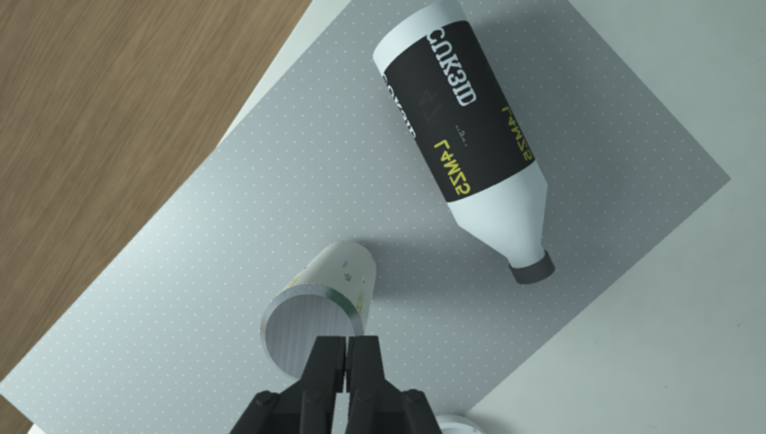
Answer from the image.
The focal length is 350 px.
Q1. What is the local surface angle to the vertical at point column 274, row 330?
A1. 90°

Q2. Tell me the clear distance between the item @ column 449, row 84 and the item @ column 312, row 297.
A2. 74 millimetres

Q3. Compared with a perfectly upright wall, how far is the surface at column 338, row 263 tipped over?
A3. 0°

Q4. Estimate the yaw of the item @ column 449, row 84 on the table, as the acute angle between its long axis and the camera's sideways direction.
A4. 62°

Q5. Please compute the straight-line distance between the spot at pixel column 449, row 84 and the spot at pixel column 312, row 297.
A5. 153 millimetres

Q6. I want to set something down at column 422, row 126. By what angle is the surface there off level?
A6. 55°

